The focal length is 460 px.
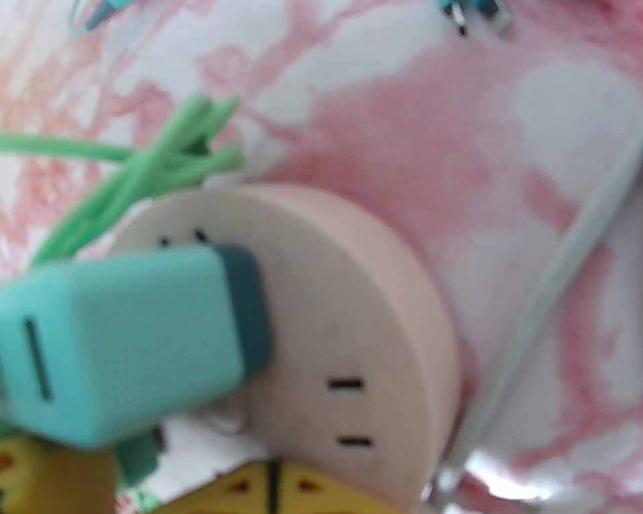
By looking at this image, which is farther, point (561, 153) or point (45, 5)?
point (45, 5)

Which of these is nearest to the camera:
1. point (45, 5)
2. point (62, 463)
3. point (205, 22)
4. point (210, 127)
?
point (62, 463)

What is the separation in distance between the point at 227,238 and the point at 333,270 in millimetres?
23

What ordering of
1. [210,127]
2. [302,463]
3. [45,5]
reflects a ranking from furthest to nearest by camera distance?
[45,5], [210,127], [302,463]

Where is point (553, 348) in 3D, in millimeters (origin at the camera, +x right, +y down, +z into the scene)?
(51, 19, 87)

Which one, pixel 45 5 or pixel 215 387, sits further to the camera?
pixel 45 5

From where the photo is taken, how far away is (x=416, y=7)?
9.6 centimetres

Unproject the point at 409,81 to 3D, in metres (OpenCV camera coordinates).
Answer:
(0.022, -0.042, 0.100)

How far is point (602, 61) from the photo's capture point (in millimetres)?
73

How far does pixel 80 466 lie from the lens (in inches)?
2.77

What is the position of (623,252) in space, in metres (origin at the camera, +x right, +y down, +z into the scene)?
(0.063, -0.001, 0.077)

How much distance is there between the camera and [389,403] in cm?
7.6

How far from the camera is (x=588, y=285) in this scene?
8.2cm

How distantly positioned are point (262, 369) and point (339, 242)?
0.03m

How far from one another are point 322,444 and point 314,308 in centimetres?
2.8

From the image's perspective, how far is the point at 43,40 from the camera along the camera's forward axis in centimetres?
21.9

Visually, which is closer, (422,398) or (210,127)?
(422,398)

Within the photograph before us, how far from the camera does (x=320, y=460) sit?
0.276 feet

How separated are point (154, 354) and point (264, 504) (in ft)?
0.11

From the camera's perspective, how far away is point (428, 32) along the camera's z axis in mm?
95

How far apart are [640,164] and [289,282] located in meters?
0.08

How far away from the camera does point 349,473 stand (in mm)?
81

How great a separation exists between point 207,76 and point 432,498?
0.14m
